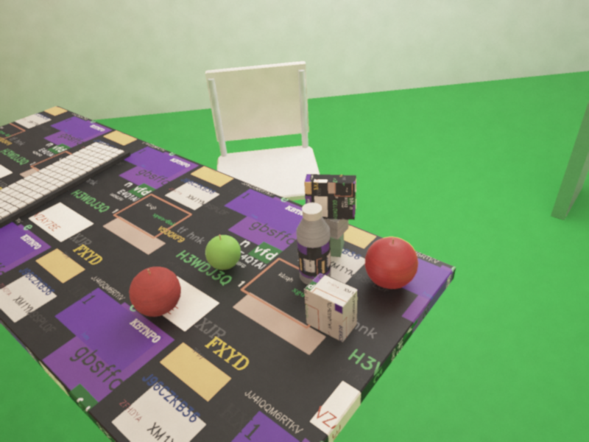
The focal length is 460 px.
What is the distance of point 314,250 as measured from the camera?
0.705m

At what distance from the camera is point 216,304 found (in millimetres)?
730

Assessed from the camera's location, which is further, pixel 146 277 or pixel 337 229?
pixel 337 229

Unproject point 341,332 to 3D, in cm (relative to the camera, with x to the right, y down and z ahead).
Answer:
(6.7, 15.7, 64.3)

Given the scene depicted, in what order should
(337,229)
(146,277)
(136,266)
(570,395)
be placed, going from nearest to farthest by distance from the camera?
(146,277) → (337,229) → (136,266) → (570,395)

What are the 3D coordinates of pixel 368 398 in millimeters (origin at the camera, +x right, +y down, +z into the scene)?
(257, 617, 1584)

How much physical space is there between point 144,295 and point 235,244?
0.566ft

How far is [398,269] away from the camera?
0.686 m

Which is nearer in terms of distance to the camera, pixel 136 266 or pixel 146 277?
pixel 146 277

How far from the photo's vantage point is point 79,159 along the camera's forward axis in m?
1.134

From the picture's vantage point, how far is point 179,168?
3.611 ft

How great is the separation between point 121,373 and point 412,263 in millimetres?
449

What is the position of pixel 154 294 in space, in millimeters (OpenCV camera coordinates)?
(-206, 108, 675)

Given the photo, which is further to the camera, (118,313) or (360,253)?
(360,253)

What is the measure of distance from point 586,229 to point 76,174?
227.3 cm

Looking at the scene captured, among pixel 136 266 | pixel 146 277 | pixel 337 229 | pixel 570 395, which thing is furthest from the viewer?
pixel 570 395

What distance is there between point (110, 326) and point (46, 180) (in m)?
0.523

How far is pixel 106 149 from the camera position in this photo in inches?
46.12

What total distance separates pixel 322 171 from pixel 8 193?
6.624ft

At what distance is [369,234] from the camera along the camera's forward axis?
2.787ft

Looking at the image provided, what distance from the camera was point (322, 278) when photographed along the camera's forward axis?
0.658 metres

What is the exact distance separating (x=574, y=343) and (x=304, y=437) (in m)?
1.575

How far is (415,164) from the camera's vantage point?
9.339 feet
